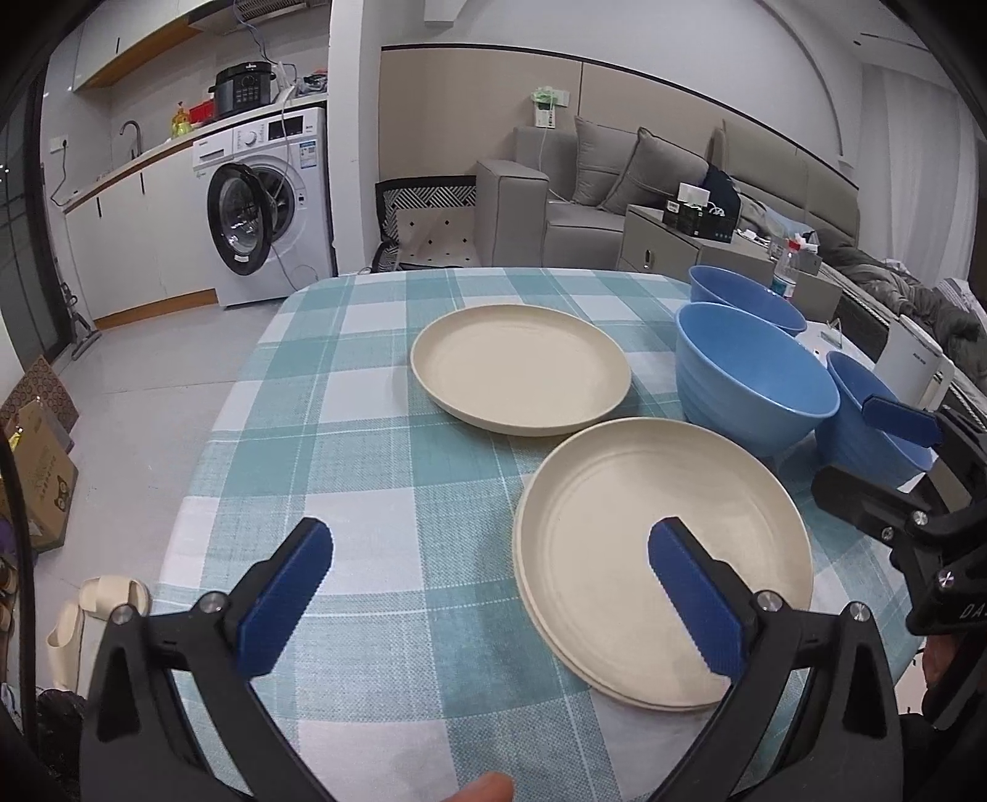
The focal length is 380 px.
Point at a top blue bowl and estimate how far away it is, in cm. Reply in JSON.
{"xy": [721, 279], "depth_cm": 42.8}
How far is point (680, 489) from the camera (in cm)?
24.3
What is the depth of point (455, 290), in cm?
49.6
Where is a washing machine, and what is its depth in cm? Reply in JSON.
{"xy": [279, 165], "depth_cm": 108.2}
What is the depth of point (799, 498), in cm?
24.5
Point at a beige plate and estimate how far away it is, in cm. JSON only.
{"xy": [512, 369], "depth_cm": 36.0}
